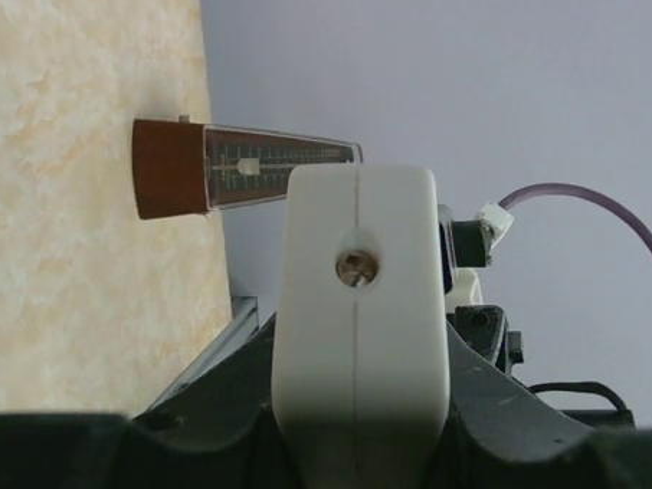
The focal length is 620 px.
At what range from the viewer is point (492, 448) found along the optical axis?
62 mm

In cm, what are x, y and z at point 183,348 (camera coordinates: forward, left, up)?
(67.5, 15.1, -11.1)

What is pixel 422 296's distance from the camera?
0.078 metres

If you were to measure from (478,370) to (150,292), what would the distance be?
545 millimetres

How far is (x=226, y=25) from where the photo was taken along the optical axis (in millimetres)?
766

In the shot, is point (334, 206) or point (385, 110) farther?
point (385, 110)

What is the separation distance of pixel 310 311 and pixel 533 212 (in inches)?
28.08

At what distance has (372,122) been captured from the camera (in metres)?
0.759

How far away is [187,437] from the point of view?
69 millimetres

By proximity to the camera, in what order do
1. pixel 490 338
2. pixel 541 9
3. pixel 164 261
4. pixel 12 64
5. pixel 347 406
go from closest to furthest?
pixel 347 406 → pixel 490 338 → pixel 12 64 → pixel 164 261 → pixel 541 9

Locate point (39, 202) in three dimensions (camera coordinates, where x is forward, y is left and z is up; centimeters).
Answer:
(45.4, 20.4, 3.1)

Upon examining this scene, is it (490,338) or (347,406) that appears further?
(490,338)

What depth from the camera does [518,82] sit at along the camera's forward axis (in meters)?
0.704

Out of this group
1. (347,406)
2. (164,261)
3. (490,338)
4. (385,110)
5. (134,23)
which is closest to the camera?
(347,406)

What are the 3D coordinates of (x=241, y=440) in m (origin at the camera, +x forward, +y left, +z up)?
(0.065, 0.009, -0.020)

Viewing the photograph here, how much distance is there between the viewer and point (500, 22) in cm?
69.0

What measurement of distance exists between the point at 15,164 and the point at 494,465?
444 mm

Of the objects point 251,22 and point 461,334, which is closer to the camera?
point 461,334

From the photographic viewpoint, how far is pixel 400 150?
76.0cm

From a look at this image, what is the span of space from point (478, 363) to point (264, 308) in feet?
2.616

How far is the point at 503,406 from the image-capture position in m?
0.081

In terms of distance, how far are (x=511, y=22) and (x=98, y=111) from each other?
1.491 ft

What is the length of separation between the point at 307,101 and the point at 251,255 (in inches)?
8.78
